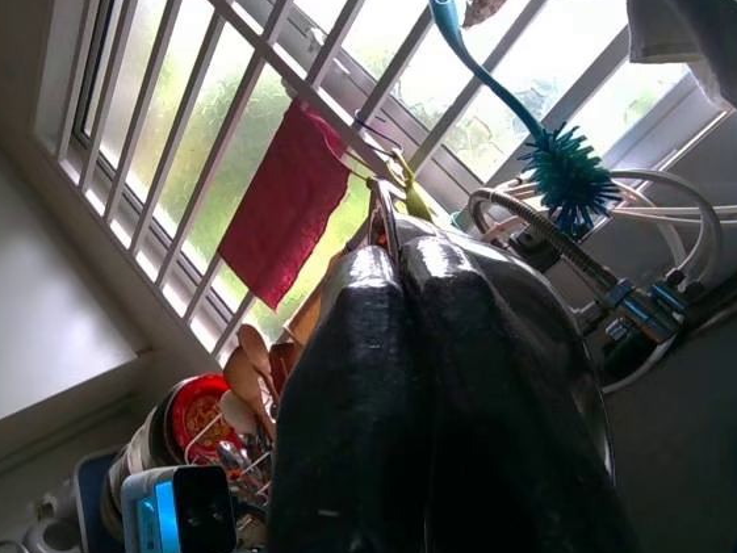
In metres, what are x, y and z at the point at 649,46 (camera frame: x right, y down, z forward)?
(0.209, -0.171, 0.388)

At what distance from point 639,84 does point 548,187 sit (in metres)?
0.239

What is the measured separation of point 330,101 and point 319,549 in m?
0.752

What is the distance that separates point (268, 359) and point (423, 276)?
2.829 ft

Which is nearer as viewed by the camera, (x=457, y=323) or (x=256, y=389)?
(x=457, y=323)

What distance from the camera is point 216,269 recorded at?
3.328ft

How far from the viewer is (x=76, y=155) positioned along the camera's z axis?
47.38 inches

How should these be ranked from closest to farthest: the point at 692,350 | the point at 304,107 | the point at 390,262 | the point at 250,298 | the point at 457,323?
the point at 457,323, the point at 390,262, the point at 692,350, the point at 304,107, the point at 250,298

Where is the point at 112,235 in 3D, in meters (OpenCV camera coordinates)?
(-0.560, -0.090, 1.134)

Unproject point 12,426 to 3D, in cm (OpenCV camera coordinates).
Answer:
(-69.7, 29.3, 100.6)

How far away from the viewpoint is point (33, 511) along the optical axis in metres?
1.107

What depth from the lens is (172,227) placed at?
1.121m

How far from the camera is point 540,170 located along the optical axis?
44.1 centimetres

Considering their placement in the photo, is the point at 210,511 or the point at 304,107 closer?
the point at 210,511

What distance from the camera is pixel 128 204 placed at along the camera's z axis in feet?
3.807

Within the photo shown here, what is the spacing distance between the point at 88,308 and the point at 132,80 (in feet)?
1.660

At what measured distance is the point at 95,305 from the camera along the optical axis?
1.178 meters

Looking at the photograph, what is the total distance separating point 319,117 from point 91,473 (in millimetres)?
914

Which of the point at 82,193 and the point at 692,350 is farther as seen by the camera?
the point at 82,193

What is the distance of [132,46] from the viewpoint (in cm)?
102.2

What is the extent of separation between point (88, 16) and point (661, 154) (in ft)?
3.476

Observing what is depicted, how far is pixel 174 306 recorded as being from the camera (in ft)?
3.559

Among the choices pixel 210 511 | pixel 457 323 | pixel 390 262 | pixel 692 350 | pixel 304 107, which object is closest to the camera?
pixel 457 323
